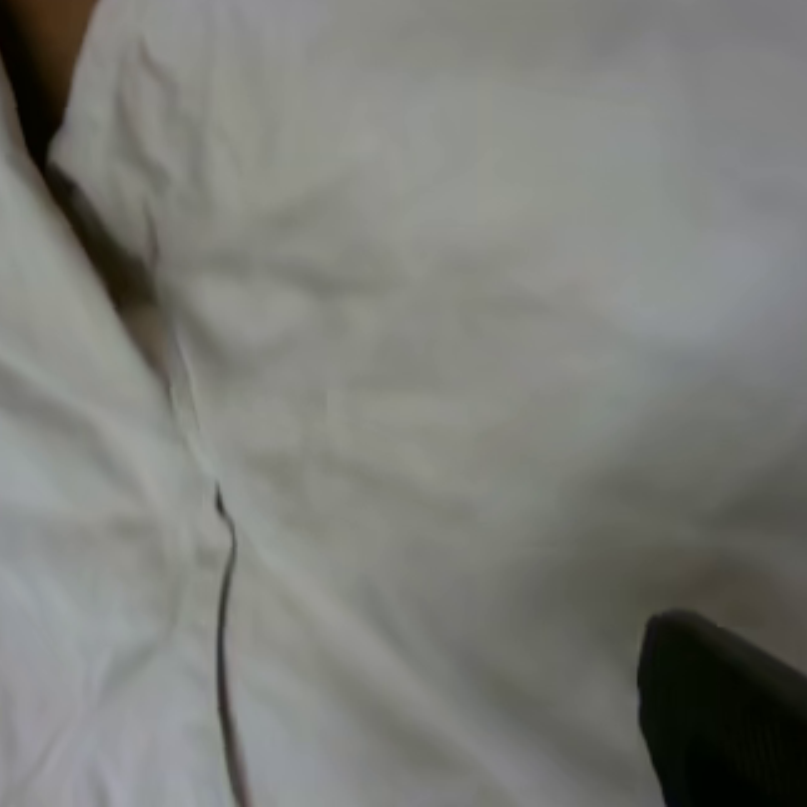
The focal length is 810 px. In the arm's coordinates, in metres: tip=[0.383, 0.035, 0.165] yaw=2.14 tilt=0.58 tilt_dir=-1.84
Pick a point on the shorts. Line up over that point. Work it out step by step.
Shorts: pixel (468, 308)
Spot straight below the gripper: (533, 461)
Error right in the image ~ -0.021 m
Error up in the image ~ 0.048 m
Image right, in the arm's axes = (cos(yaw), sin(yaw)) = (cos(2.14), sin(2.14)) = (-0.539, 0.842)
Image up, in the arm's axes = (-sin(yaw), cos(yaw)) = (-0.842, -0.539)
Move = error right * image right + error up * image up = -0.021 * (-0.539, 0.842) + 0.048 * (-0.842, -0.539) = (-0.029, -0.044) m
Goal = tip + move = (0.383, 0.035) + (-0.029, -0.044) = (0.354, -0.009) m
Length of the move = sqrt((-0.029)**2 + (-0.044)**2) = 0.053 m
Lined up to begin with (within 0.02 m)? 0.053 >= 0.02, so no
